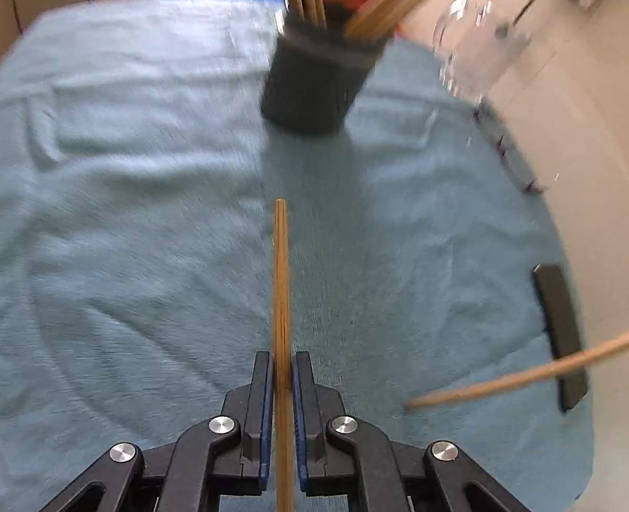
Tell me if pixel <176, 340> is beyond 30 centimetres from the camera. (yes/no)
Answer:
no
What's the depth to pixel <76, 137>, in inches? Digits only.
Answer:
7.2
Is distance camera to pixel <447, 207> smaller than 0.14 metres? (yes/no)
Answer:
no
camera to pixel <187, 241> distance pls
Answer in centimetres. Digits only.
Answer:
18.2
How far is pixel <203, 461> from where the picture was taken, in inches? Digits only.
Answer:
2.4
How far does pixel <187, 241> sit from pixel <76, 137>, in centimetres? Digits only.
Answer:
13.2
